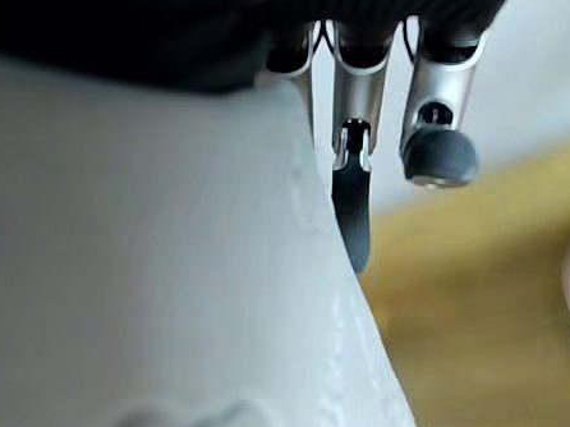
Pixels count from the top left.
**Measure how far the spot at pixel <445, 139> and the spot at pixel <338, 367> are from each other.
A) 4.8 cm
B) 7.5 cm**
B

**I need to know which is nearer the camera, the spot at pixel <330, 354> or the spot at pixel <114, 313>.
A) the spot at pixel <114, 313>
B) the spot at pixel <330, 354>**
A

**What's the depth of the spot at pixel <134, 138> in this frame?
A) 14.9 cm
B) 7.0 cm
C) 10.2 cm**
B

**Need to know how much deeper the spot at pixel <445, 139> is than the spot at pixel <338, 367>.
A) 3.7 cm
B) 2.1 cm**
A

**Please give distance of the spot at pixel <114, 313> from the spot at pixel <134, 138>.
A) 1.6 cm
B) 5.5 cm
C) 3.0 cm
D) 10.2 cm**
C

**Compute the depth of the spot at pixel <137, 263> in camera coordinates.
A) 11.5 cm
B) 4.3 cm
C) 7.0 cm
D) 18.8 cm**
C

